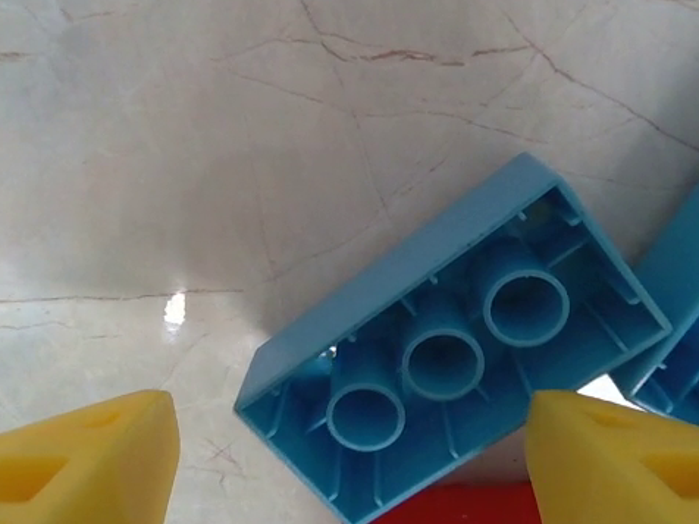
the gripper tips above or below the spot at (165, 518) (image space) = above
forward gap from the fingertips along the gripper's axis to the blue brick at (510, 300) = 0.01 metres
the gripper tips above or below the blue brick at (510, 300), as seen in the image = below
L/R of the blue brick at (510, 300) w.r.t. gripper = right
